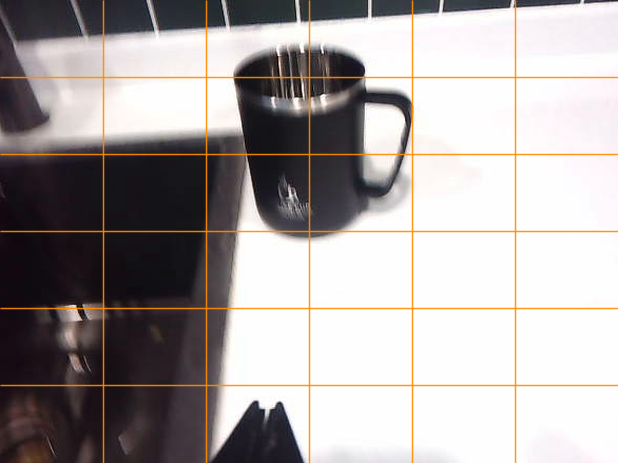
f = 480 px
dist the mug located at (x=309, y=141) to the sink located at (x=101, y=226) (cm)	30.4
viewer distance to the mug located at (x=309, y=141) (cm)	29.2
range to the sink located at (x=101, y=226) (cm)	50.1
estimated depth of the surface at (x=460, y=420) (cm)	24.1
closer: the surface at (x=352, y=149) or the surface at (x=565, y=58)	surface at (x=352, y=149)
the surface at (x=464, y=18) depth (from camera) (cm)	51.7
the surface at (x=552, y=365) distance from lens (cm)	26.0
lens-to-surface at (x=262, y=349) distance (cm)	28.1
